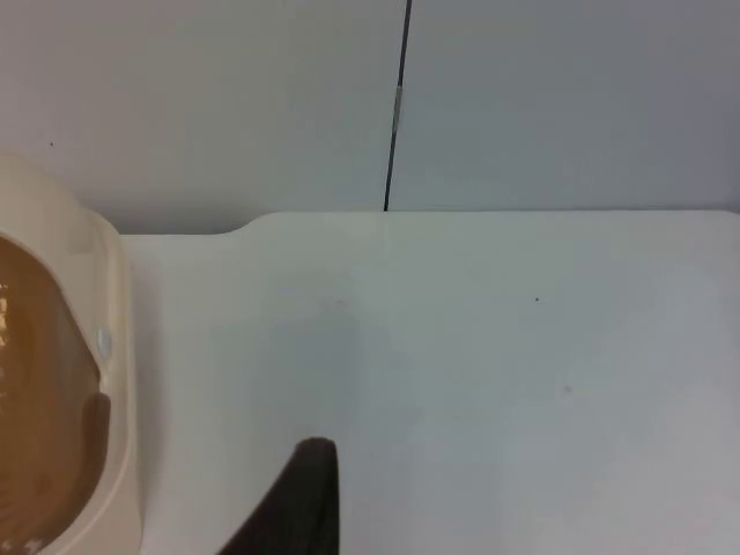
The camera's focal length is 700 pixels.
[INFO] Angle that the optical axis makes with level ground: 49°
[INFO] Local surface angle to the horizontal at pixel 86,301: 84°
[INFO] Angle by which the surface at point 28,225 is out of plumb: 30°
